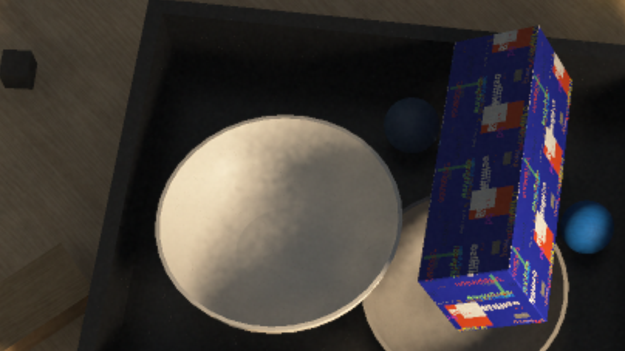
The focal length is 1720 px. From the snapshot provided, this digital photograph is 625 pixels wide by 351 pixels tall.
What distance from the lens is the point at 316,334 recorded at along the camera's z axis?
4.219ft

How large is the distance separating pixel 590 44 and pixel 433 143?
0.14 meters

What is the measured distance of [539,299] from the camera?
3.831 feet

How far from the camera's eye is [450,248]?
1.16m

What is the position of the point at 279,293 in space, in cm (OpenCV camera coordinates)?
(-2.4, 8.6, 125.7)

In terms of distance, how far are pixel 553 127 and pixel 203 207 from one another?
0.27 metres

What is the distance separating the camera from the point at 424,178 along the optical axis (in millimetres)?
1329

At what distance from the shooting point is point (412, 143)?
4.290ft

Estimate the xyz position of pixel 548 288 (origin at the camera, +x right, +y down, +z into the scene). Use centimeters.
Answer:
(16.2, 7.8, 118.6)

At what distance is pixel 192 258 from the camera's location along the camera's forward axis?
1.26m

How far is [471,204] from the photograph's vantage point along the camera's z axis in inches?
46.33

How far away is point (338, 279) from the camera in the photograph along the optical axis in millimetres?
1258
